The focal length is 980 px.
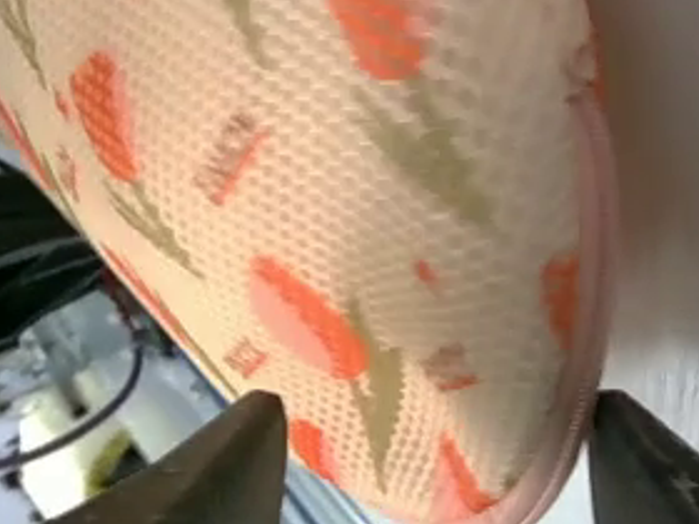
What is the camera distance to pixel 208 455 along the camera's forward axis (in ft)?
0.373

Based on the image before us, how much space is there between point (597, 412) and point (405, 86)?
5.3cm

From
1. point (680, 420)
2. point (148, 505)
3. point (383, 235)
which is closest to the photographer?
point (148, 505)

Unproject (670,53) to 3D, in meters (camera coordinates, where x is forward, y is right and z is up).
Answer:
(0.121, 0.041, 0.027)

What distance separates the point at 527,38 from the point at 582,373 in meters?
0.043

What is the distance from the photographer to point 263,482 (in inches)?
4.99

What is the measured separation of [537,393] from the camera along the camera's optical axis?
12.4cm

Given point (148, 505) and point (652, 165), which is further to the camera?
point (652, 165)

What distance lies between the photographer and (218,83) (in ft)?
0.464

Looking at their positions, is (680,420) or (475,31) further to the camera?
(680,420)

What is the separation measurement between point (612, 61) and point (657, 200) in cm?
2.2

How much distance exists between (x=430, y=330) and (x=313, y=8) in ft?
0.143

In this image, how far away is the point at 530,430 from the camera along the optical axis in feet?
0.419

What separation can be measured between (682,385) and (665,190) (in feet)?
0.121

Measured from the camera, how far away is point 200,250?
16.4 centimetres

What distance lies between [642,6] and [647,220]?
0.112ft

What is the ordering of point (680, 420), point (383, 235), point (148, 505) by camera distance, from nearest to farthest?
point (148, 505) → point (383, 235) → point (680, 420)

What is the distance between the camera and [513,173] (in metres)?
0.112

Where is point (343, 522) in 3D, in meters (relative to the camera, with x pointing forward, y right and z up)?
(0.439, -0.002, -0.117)

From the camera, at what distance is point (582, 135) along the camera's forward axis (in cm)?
11.1

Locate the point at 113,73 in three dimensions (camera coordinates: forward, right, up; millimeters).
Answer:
(166, -38, 31)

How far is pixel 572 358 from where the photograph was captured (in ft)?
0.395
